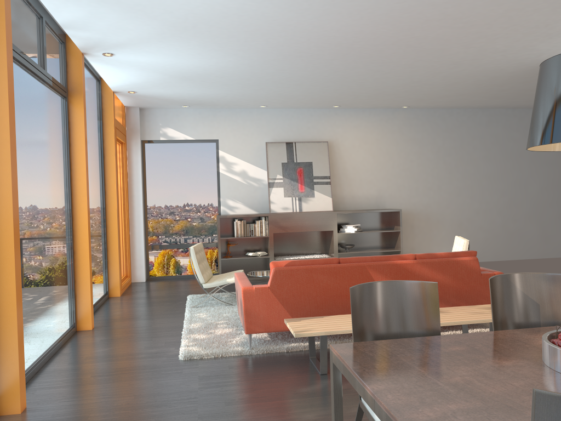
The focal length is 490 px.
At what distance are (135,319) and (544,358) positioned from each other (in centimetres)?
494

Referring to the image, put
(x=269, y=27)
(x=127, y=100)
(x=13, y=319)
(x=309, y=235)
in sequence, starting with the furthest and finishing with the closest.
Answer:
(x=309, y=235) → (x=127, y=100) → (x=269, y=27) → (x=13, y=319)

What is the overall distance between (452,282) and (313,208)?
4.52 m

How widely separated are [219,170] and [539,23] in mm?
5775

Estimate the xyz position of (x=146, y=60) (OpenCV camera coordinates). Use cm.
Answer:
(-163, -176, 588)

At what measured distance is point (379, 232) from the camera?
8928mm

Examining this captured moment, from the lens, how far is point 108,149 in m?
7.41

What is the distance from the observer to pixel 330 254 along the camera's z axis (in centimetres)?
879

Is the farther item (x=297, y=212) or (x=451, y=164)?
(x=451, y=164)

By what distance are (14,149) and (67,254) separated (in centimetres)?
220

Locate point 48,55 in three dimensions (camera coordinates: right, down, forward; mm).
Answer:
(-2338, -1517, 4895)

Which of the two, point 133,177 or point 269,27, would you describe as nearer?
point 269,27

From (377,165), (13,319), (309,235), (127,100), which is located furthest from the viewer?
(377,165)

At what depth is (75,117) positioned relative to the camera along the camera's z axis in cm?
548

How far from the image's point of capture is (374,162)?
9612mm

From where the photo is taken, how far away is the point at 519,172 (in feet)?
33.2

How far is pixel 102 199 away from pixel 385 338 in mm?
5820

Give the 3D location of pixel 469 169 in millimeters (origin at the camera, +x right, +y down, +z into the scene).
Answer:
(3873, -748, 9941)

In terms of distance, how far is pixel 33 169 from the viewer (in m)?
4.33

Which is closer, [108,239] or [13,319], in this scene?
[13,319]

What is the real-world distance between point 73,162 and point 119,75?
164 cm

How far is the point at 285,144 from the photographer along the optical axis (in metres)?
9.17

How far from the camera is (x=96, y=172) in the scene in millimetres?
6996
